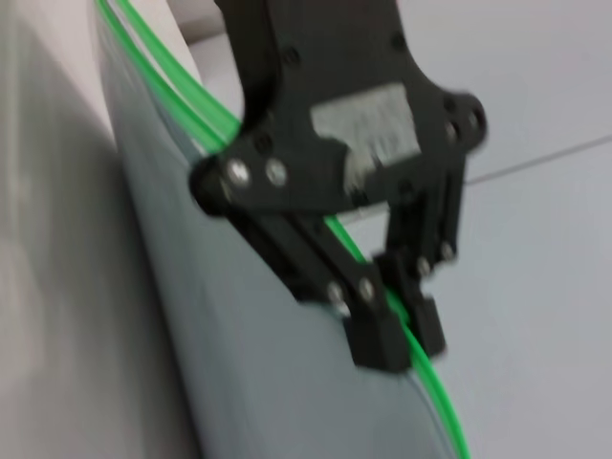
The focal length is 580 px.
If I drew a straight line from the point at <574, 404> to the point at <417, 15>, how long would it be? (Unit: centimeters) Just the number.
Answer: 50.4
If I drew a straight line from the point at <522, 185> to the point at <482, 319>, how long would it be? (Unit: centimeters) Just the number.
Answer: 15.1
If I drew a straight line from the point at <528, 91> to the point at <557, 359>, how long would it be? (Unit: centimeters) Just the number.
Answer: 31.1
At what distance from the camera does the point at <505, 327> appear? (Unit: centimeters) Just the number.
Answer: 49.0
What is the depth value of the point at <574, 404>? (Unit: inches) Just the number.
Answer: 17.5
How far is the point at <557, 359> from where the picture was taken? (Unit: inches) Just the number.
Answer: 18.4
